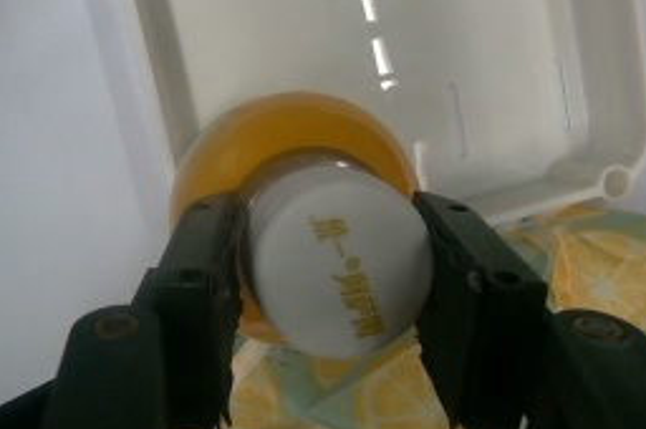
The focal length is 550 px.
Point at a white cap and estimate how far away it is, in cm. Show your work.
Position in the image: (339, 238)
Opposite edges: (340, 167), (340, 357)
Span in the image = 357 - 167 = 190 px
Real span ≈ 3.1 cm
Distance from the camera = focal length * real span / span in the image = 550 * 3.1 / 190 = 9.0 cm
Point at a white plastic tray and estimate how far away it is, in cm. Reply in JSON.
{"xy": [458, 18], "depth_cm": 25.0}
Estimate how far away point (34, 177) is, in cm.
23.8
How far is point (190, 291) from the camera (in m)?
0.075
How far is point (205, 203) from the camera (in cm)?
10.9
